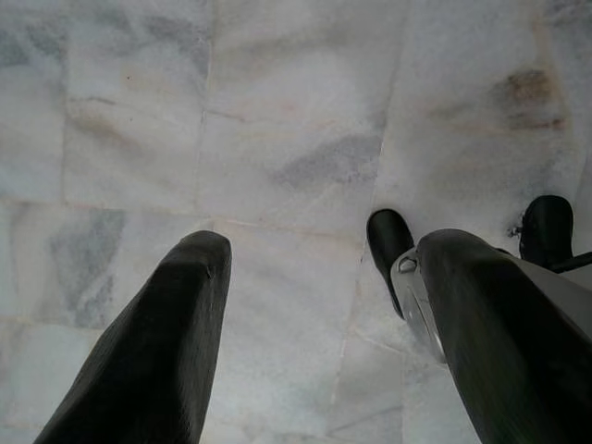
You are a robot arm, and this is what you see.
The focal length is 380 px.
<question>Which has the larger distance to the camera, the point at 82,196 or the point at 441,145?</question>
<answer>Of the two, the point at 82,196 and the point at 441,145, the farther is the point at 82,196.</answer>
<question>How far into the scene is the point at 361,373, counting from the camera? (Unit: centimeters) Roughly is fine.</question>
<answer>Relative to the camera, the point at 361,373 sits at a depth of 66 cm.</answer>
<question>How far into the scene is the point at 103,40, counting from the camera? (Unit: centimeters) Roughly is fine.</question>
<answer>Measured from the camera, the point at 103,40 is 67 cm away.</answer>
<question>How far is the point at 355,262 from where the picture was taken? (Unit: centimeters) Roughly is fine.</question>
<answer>The camera depth at the point at 355,262 is 64 cm.</answer>
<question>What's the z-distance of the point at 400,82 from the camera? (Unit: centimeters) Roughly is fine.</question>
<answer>The point at 400,82 appears at a camera distance of 61 cm.</answer>
